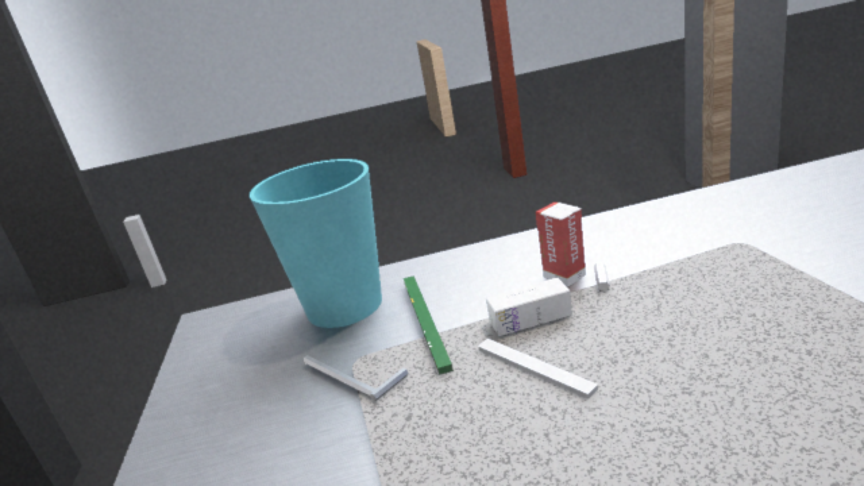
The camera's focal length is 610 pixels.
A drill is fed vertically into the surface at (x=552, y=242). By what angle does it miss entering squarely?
Roughly 90 degrees.
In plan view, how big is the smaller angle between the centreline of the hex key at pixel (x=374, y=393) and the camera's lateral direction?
Roughly 43 degrees.
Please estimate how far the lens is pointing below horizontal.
Roughly 25 degrees.
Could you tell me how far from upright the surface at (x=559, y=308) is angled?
Roughly 0 degrees.
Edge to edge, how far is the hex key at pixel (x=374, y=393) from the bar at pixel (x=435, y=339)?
Roughly 2cm.
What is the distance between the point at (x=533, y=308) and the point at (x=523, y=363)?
Roughly 5cm.
